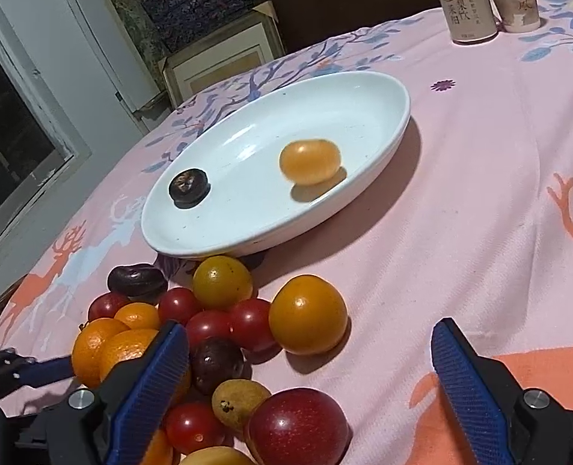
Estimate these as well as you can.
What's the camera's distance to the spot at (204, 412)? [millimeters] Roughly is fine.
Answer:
155
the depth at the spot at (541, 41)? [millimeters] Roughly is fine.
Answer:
300
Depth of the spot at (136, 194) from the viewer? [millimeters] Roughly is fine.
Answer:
477
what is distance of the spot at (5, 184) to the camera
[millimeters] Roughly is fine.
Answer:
1157
